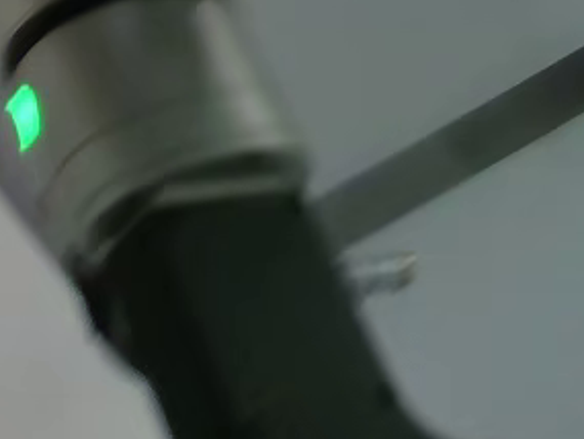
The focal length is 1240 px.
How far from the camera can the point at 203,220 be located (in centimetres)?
23.7

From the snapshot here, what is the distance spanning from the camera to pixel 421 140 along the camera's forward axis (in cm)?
83.0

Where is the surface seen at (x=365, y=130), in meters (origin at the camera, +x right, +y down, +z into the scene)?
(0.048, -0.059, 0.815)

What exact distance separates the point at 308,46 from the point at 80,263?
52.7 cm

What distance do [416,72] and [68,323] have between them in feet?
0.870

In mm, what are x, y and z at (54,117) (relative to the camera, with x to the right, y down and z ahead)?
(-45, -20, 245)

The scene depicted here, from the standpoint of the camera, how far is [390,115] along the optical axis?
2.668 feet

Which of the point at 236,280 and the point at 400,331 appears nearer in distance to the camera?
the point at 236,280

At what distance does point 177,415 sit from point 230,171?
0.046 metres

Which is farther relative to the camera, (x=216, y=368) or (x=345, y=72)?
(x=345, y=72)

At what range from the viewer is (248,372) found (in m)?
0.226

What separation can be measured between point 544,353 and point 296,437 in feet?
1.686

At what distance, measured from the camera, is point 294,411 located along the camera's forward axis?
0.737 feet

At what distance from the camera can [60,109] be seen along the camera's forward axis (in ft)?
0.800

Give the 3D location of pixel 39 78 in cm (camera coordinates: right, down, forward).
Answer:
(-4.9, -2.7, 24.9)

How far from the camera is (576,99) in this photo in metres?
0.848

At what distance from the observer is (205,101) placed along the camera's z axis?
0.784 ft

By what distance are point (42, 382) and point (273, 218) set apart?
1.342 ft

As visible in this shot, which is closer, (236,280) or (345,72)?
(236,280)

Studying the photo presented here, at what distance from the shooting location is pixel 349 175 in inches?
32.84

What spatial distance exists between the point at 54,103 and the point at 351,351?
74 millimetres
